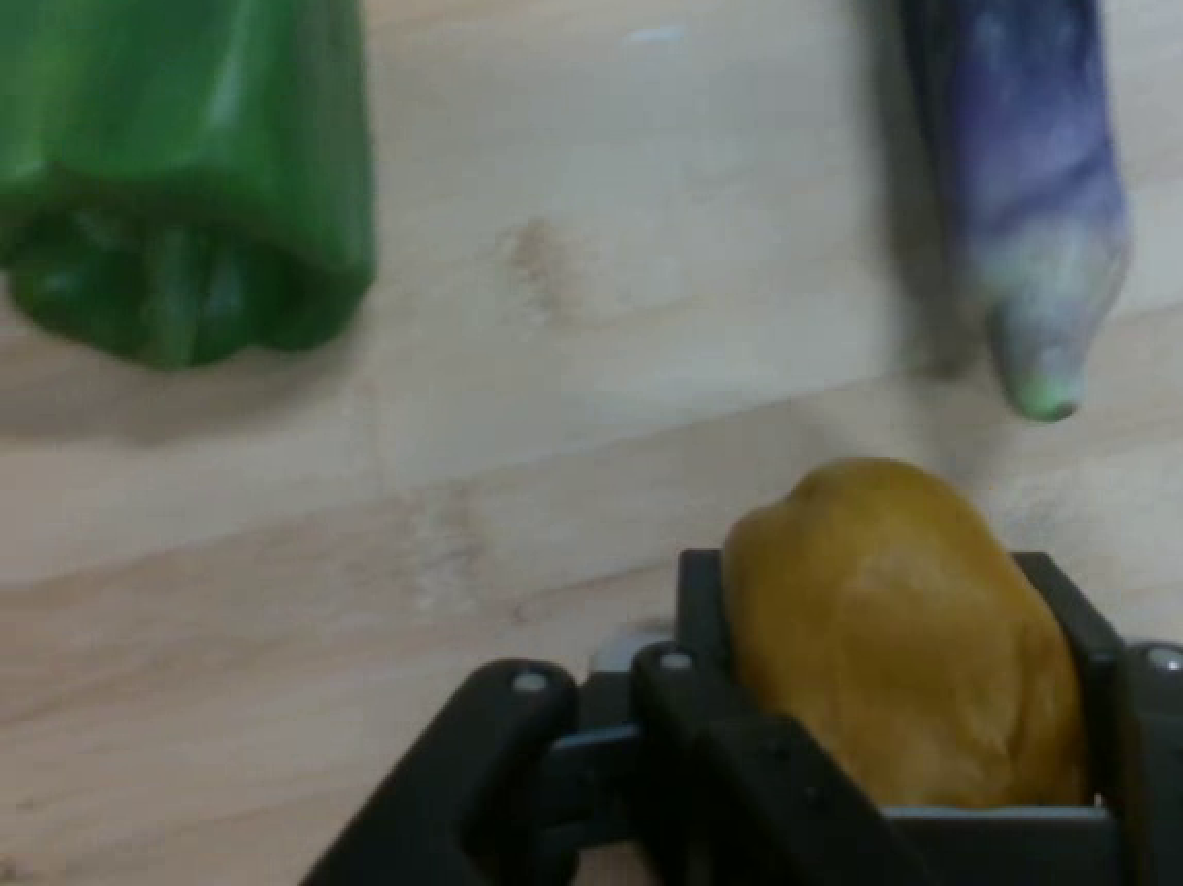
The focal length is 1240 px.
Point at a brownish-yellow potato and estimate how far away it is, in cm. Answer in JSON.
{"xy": [887, 623], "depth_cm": 14.6}
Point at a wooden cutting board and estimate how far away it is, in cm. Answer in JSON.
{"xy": [652, 303], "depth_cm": 23.5}
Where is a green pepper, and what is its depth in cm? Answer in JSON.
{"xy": [190, 180], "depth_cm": 18.2}
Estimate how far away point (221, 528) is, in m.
0.226
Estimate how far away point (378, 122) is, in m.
0.248
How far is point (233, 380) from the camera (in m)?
0.234
